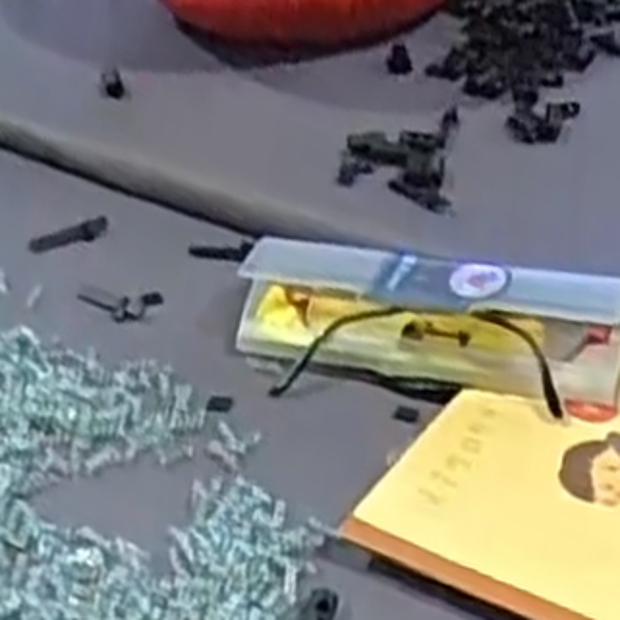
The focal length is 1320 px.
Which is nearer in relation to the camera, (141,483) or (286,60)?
(141,483)

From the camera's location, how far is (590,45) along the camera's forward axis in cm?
69.3

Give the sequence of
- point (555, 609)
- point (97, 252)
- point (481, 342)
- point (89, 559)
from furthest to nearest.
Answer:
point (97, 252) > point (481, 342) > point (89, 559) > point (555, 609)

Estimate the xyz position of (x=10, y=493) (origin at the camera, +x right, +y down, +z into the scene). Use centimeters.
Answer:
(-10.6, 6.5, 47.7)

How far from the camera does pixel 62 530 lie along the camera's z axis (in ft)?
1.512

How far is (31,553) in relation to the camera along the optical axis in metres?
0.452

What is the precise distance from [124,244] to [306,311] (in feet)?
0.349

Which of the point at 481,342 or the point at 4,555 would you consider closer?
the point at 4,555

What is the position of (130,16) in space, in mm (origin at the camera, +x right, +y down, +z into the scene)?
(-99, -163, 754)

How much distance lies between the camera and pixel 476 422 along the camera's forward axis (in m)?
0.474

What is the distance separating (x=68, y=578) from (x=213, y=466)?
6.9 cm

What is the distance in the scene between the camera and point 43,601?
433 mm

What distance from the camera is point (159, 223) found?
0.617 meters

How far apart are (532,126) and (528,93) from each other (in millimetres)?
28

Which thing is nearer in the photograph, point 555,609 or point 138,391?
point 555,609

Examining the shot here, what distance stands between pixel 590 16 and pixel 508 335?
27.8 cm

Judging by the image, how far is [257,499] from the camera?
1.518 ft

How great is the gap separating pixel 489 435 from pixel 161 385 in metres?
0.134

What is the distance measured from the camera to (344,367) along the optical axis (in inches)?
20.29

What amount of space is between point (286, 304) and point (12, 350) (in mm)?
112

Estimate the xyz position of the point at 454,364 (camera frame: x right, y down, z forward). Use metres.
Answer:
(0.055, 0.021, 0.502)

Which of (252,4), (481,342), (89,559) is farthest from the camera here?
(252,4)

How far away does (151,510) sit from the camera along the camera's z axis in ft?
1.536
